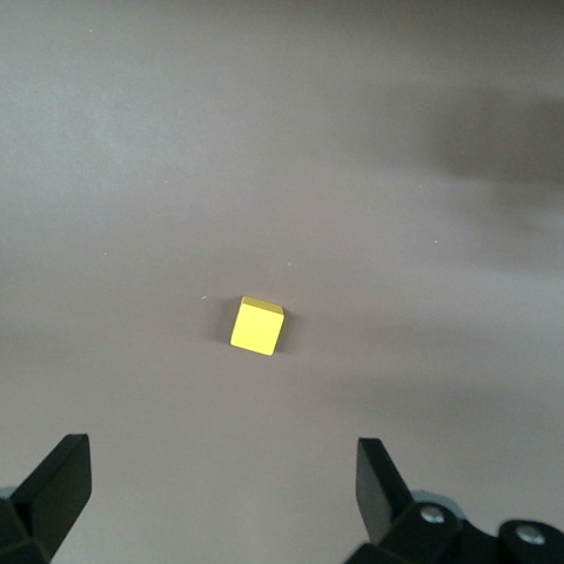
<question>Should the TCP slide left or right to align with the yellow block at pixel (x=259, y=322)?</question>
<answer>For the yellow block at pixel (x=259, y=322), it's right.</answer>
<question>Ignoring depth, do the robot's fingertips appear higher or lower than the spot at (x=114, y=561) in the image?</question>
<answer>The robot's fingertips are higher in the image.</answer>
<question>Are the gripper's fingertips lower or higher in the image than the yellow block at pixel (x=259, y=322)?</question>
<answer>The gripper's fingertips are lower in the image.</answer>
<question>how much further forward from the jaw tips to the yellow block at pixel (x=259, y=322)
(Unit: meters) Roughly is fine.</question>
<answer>Looks like 0.35 m.</answer>
